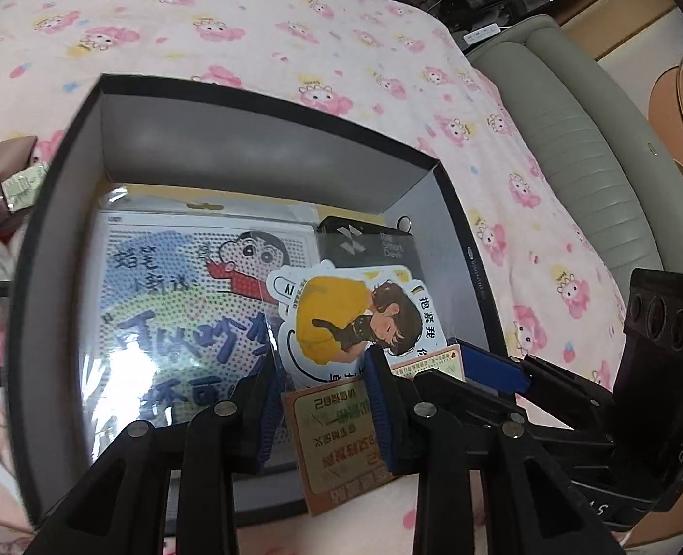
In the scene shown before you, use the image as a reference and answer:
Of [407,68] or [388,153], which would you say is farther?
[407,68]

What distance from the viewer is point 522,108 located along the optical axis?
0.705 meters

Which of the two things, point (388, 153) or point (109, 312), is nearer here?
point (109, 312)

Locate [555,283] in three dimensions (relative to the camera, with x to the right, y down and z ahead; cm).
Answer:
(34.5, 1.0, 38.9)

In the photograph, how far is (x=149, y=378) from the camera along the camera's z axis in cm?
13.2

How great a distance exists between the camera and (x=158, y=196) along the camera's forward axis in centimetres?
17.6

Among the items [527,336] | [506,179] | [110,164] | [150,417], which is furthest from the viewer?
[506,179]

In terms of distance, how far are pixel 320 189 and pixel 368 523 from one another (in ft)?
0.939

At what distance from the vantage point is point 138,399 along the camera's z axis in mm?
125

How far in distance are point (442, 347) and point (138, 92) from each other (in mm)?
242

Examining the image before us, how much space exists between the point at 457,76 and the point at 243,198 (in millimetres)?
675

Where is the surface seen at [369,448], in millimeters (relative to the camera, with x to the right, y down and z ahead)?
(14, 77, 119)

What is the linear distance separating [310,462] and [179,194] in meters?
0.192

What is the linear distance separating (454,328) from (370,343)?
127 millimetres

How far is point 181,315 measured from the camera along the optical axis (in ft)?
0.508

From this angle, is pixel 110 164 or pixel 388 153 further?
pixel 388 153

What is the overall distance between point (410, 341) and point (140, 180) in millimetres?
228

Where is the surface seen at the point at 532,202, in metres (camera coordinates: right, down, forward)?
(0.350, -0.135, 0.450)

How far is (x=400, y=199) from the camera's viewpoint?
0.298 meters

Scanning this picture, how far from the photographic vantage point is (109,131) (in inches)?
5.44

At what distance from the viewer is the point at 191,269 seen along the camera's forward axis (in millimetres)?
166

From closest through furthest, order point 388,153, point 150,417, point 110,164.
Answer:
point 150,417 < point 110,164 < point 388,153

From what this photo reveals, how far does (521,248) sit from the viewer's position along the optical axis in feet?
1.364
